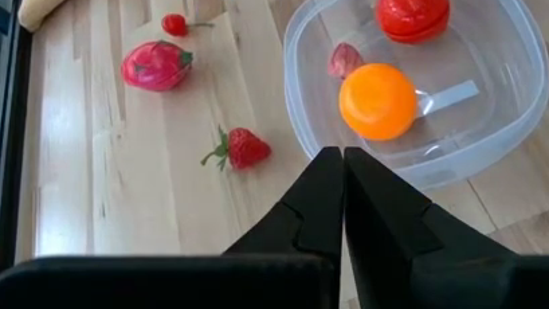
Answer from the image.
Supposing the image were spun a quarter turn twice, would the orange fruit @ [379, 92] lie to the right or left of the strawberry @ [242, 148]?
left
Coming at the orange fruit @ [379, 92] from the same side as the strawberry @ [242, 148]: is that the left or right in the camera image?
left
